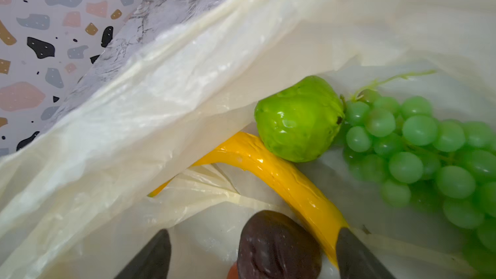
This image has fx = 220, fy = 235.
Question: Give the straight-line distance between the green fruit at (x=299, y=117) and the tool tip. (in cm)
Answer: 8.8 centimetres

